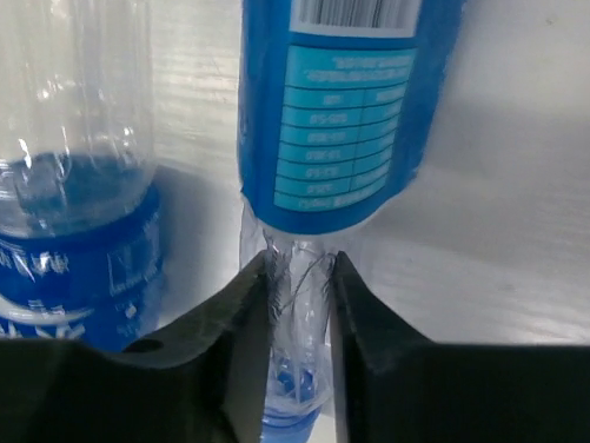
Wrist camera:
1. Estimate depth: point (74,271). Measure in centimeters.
14.2 cm or so.
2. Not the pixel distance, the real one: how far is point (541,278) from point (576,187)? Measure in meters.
0.031 m or so.
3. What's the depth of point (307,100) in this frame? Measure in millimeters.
101 mm from the camera.
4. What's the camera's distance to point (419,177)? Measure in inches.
Roughly 5.8 in.
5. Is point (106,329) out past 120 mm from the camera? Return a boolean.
True
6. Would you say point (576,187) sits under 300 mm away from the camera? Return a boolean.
True
